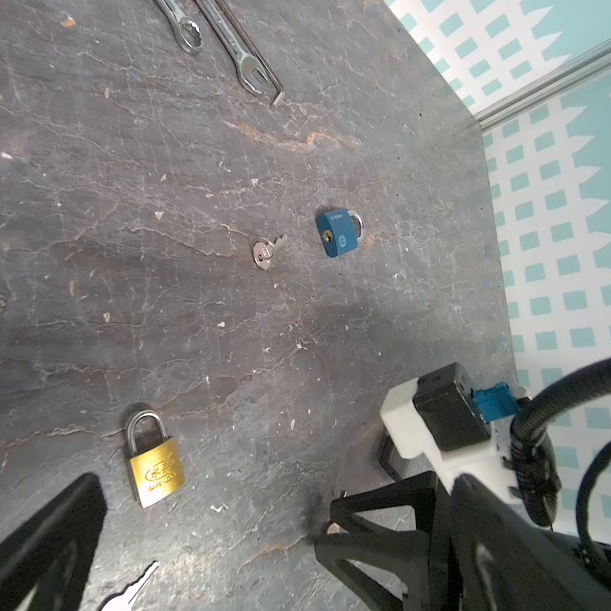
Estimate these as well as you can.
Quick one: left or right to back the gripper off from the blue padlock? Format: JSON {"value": "left"}
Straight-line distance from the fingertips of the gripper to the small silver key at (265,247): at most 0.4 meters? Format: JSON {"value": true}
